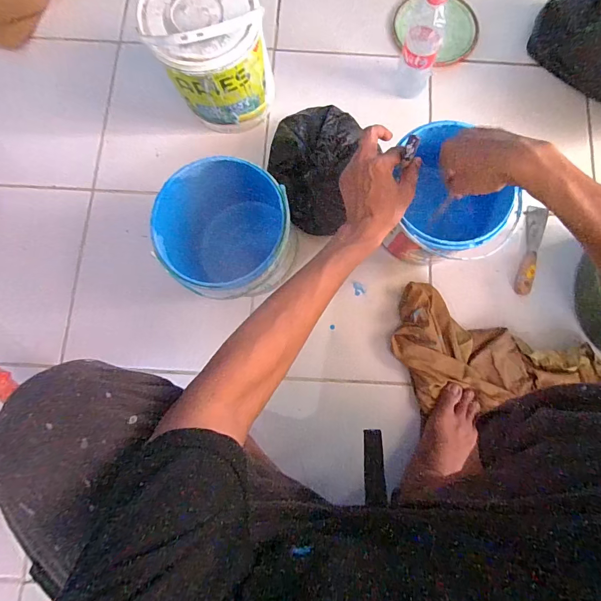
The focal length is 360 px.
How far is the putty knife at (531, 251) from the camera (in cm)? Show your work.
Edges: (538, 206), (518, 295)
True size across the line of sight ~ 16.2 cm
Apparent size = sqrt((538 - 518)**2 + (295 - 206)**2) = 91 px
Distance from the camera = focal length * true size / apparent size = 360 * 16.2 / 91 = 64.1 cm
